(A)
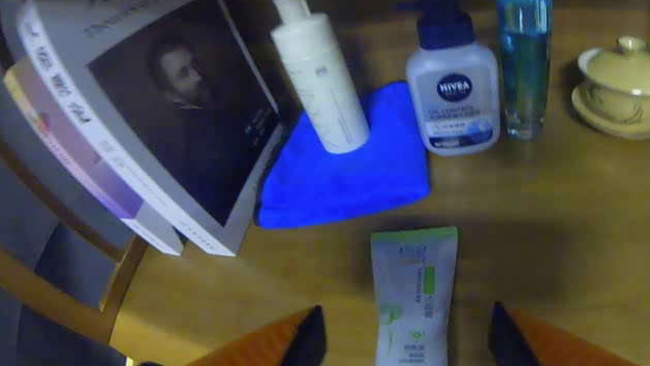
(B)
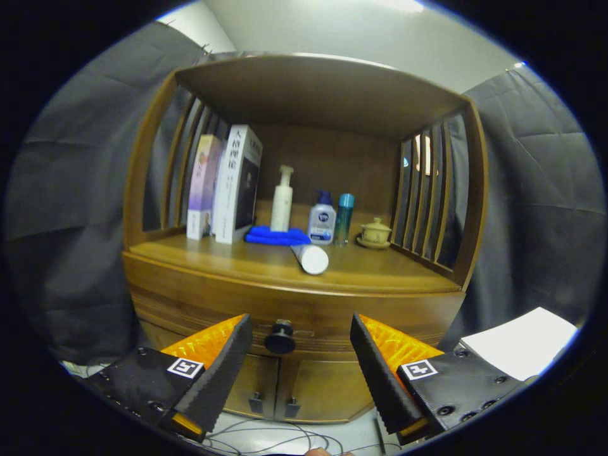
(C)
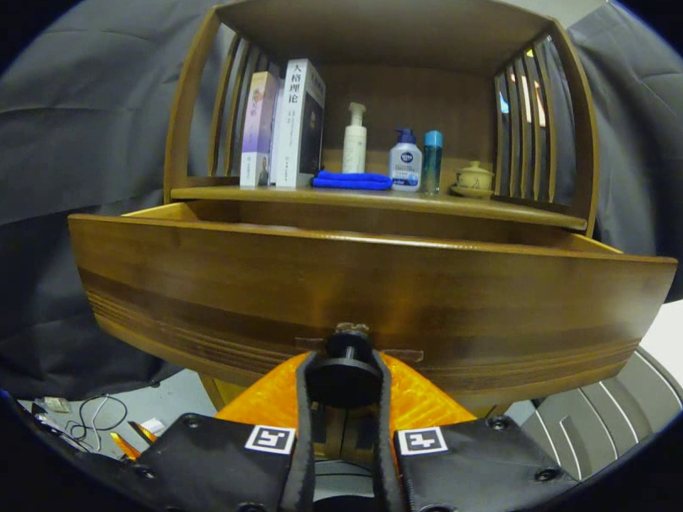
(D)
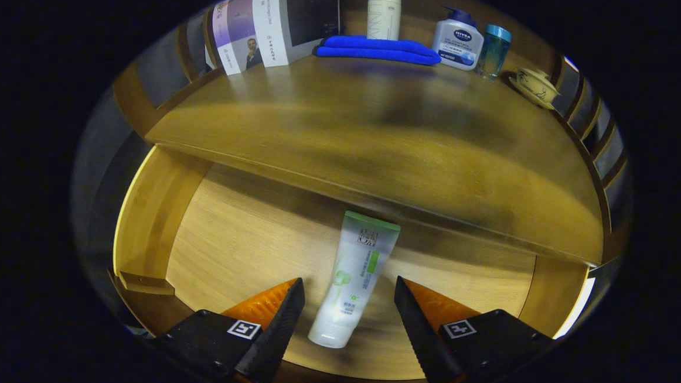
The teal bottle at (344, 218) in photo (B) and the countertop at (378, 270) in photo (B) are 20 centimeters apart.
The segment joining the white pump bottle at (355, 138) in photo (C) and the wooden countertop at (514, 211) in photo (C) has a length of 34 centimeters.
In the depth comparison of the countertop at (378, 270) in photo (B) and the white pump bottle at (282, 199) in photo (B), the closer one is the countertop.
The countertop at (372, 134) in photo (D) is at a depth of 9 centimeters.
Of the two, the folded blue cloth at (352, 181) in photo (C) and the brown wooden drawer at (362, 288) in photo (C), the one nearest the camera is the brown wooden drawer.
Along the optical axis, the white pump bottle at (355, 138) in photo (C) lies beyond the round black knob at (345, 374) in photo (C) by 37 centimeters.
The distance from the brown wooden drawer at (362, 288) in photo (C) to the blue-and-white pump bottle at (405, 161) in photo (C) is 42 centimeters.
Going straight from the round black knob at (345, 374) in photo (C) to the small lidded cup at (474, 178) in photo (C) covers 50 centimeters.
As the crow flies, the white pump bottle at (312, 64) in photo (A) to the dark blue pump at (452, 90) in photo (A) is 10 centimeters.
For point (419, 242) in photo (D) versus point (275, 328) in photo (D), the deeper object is point (419, 242) in photo (D).
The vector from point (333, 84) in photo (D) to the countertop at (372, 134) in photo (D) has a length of 7 centimeters.
